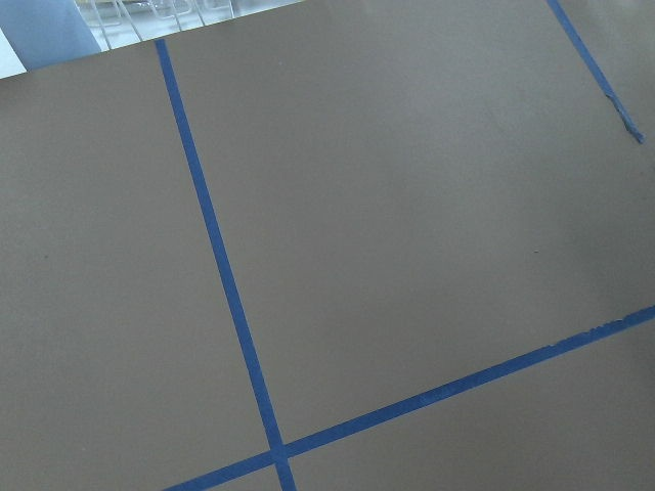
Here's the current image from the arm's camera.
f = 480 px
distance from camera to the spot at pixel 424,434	36.6 centimetres.
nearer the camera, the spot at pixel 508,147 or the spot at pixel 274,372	The spot at pixel 274,372.
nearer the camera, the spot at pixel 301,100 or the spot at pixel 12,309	The spot at pixel 12,309.
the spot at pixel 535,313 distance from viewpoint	39.7 centimetres.
